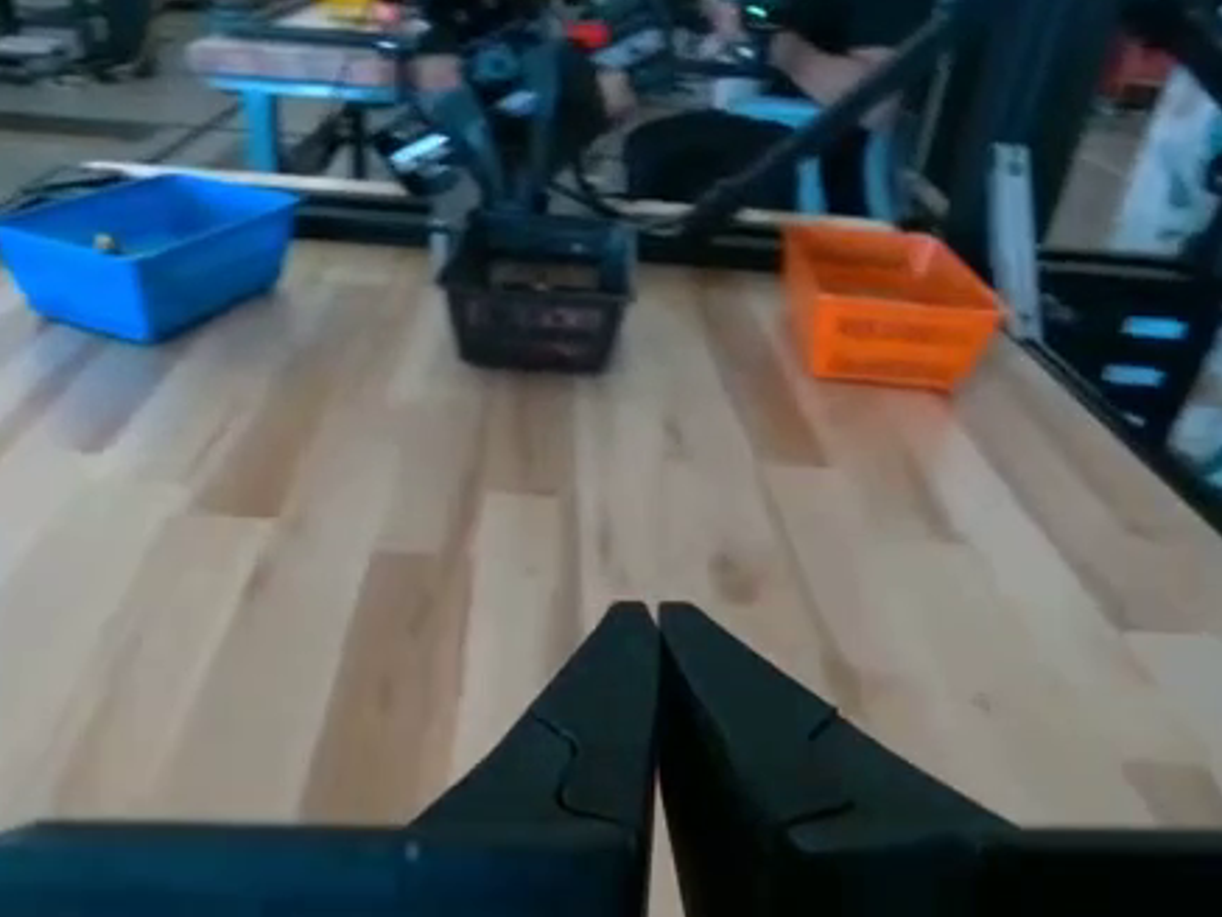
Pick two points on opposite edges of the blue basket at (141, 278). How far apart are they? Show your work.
True size ≈ 16.3 cm
Edges: (23, 292), (291, 225)
Size in pixels = sqrt((291 - 23)^2 + (292 - 225)^2) = 276 px
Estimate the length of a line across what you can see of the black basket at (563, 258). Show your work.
True size ≈ 10.1 cm
Edges: (445, 289), (629, 297)
Size in pixels = sqrt((629 - 445)^2 + (297 - 289)^2) = 184 px
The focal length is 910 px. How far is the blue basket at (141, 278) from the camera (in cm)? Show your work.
Distance from the camera = focal length * true size / size in pixels = 910 * 16.3 / 276 = 53.7 cm
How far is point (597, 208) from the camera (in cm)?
72.1
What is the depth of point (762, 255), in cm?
72.1
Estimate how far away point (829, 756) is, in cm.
6.7
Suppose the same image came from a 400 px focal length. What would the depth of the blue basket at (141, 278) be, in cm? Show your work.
Distance from the camera = focal length * true size / size in pixels = 400 * 16.3 / 276 = 23.6 cm
